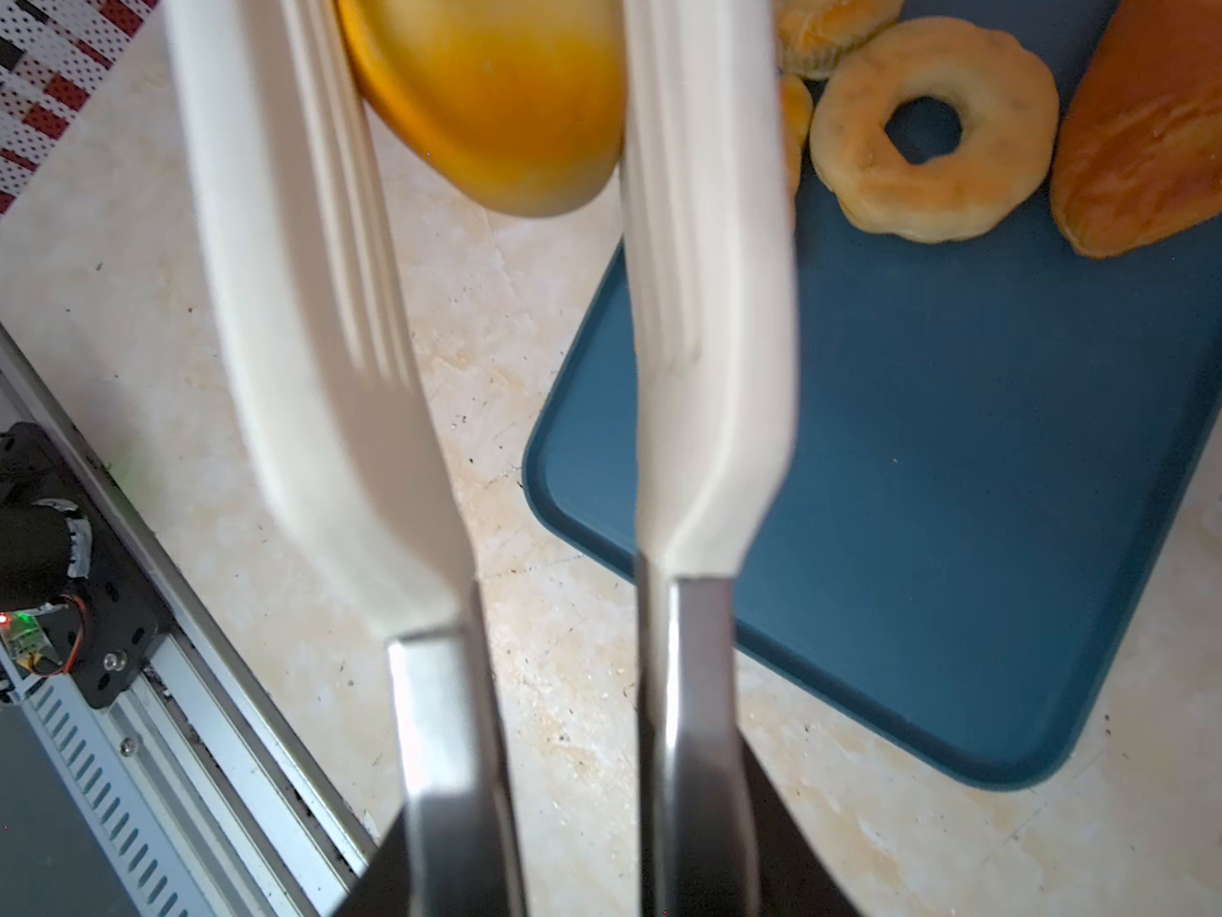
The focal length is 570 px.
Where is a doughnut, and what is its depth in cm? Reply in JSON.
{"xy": [937, 57], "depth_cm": 27.0}
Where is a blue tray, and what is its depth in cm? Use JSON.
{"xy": [1016, 375], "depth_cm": 26.5}
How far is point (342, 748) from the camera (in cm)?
32.6
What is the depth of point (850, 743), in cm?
26.4
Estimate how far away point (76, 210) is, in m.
0.45
